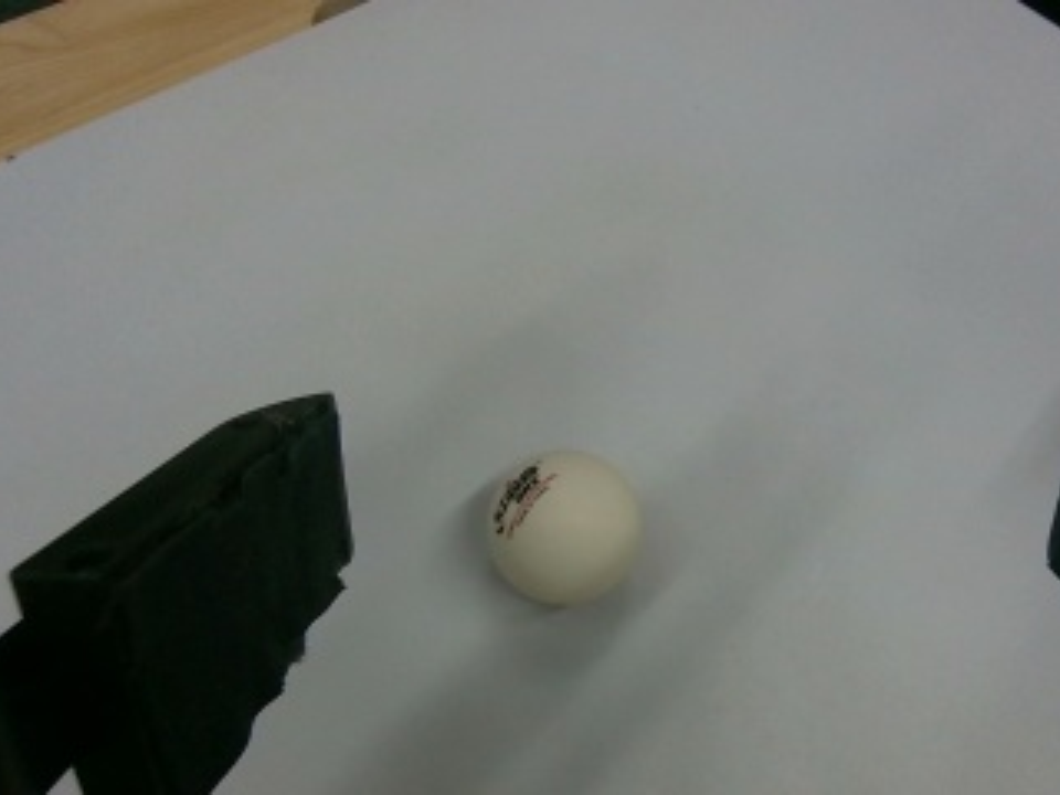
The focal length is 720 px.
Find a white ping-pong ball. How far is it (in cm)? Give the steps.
Pixel: (564, 528)
Opposite edges: (485, 528), (640, 528)
Apparent span = 640 − 485 = 155 px
Actual span ≈ 3.9 cm
Distance from the camera = focal length × actual span ÷ apparent span = 720 × 3.9 ÷ 155 = 18.1 cm
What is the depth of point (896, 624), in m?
0.210
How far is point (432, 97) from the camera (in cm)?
28.0
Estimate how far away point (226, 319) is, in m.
0.226
